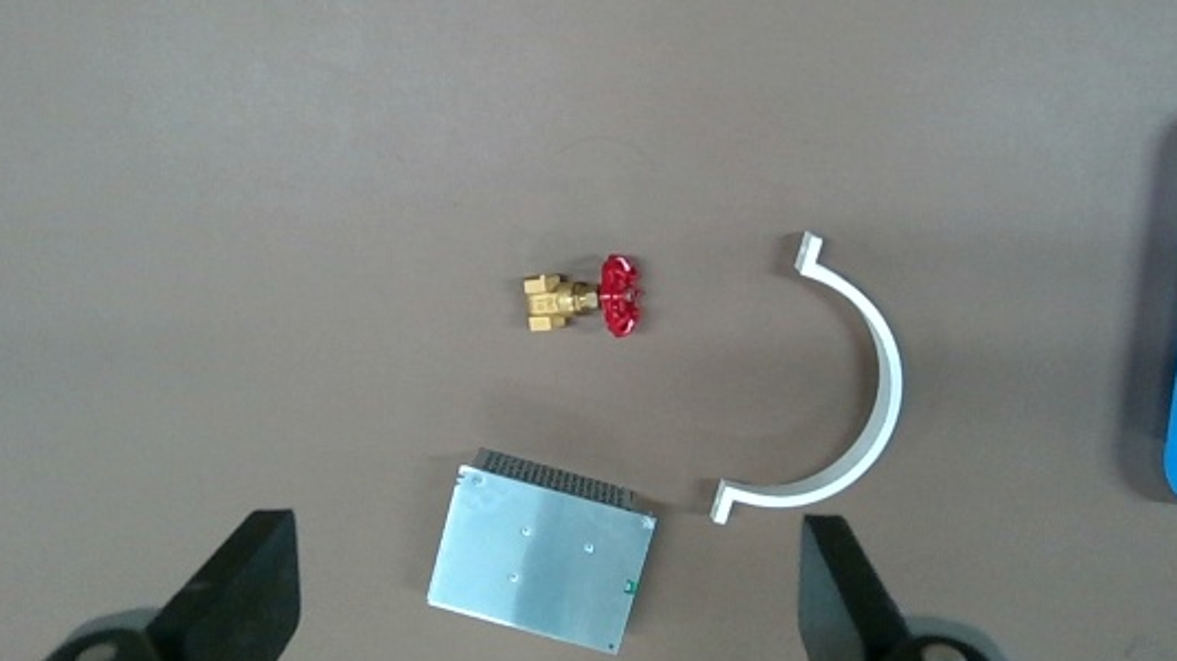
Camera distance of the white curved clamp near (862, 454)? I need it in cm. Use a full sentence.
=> Relative to the camera, the white curved clamp near (862, 454) sits at a depth of 55.1 cm.
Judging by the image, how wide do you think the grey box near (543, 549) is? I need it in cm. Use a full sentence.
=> Edge to edge, the grey box near (543, 549) spans 12.9 cm.
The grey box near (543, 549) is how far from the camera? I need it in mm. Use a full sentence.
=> Looking through the camera, the grey box near (543, 549) is about 548 mm away.
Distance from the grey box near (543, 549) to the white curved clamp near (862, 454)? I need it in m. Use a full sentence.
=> Measured point to point, the white curved clamp near (862, 454) and the grey box near (543, 549) are 0.215 m apart.
